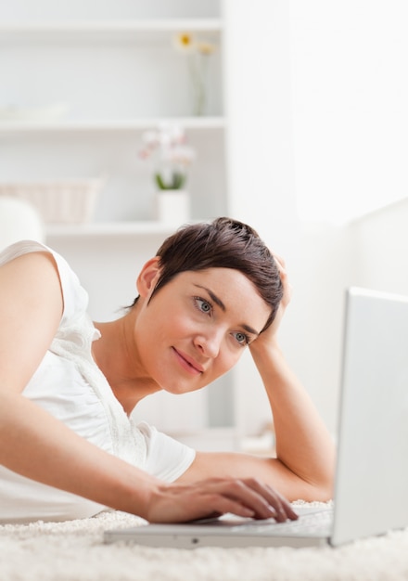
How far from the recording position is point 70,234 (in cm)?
387

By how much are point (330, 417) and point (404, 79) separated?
5.37 ft

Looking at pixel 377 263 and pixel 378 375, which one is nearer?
pixel 378 375

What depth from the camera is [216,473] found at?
1.52 meters

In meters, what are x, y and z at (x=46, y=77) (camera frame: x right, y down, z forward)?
(-0.75, -1.02, 4.16)

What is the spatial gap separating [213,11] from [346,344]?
12.3ft

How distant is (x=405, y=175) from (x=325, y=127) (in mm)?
904

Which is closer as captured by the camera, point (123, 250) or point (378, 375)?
point (378, 375)

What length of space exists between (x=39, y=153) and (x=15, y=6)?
71 centimetres

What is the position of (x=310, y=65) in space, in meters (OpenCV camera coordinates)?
(0.49, -1.04, 4.04)

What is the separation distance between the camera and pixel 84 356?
138 centimetres

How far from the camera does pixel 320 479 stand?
5.02 feet

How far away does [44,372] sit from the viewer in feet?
4.21

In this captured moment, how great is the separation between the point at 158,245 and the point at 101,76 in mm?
850

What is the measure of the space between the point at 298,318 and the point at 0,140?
164cm

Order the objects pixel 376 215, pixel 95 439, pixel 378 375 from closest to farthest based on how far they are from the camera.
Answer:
pixel 378 375, pixel 95 439, pixel 376 215

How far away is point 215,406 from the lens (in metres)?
4.12

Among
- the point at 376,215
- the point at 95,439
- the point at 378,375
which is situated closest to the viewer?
the point at 378,375

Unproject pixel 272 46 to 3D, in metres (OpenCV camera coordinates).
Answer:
(0.32, -1.14, 4.09)

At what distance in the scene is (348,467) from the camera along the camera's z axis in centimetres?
78

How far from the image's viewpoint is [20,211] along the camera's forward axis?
271 cm

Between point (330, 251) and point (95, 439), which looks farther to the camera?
point (330, 251)

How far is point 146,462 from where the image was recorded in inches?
56.6
